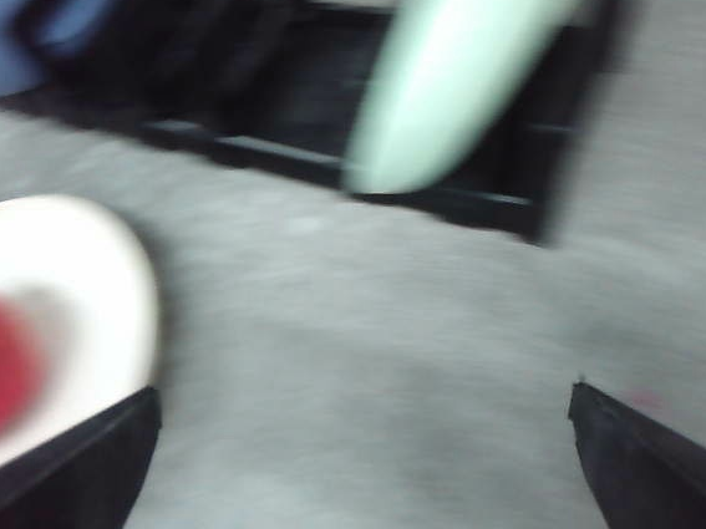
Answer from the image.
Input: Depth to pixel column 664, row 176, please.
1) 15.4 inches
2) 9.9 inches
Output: 2
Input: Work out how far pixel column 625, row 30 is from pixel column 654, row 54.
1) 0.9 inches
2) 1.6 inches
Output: 1
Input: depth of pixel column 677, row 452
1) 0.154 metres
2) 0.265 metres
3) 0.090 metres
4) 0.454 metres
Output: 3
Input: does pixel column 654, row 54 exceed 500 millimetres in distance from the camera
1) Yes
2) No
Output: 2
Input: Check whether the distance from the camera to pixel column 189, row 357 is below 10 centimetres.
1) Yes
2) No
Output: 2
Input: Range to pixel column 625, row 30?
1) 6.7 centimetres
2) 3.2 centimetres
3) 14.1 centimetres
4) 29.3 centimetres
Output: 4
